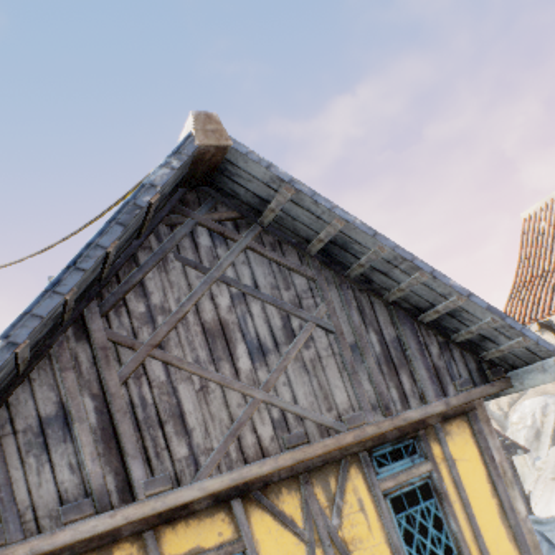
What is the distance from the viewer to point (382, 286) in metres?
5.63

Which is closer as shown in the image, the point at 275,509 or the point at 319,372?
the point at 275,509

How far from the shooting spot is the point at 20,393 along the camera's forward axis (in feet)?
12.6

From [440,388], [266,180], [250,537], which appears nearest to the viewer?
[250,537]

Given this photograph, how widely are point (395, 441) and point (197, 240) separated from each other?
2.87 meters

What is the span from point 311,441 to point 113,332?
198cm

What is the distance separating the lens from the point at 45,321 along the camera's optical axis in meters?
3.62

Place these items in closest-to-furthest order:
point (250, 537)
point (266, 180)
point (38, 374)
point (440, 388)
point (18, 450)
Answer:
point (18, 450) → point (38, 374) → point (250, 537) → point (266, 180) → point (440, 388)

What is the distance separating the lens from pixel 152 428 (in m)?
4.12

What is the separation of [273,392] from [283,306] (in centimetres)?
87

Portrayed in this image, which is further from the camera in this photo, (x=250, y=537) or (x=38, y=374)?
(x=250, y=537)

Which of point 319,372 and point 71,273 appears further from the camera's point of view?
point 319,372

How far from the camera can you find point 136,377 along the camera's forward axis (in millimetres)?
4247

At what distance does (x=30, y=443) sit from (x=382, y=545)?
3.31 meters

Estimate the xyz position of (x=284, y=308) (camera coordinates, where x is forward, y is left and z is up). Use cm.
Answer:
(512, -7, -32)

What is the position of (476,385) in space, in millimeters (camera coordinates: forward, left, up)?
(5804, -2233, -1231)

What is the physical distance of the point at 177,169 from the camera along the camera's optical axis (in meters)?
4.48

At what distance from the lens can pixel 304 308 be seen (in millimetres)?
5255

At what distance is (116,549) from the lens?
3.83 m

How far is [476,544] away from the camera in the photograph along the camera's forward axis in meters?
5.21

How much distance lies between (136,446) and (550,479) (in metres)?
45.1

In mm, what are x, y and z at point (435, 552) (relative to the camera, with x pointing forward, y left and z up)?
(4965, -1601, -2787)

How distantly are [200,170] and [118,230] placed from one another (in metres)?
1.27
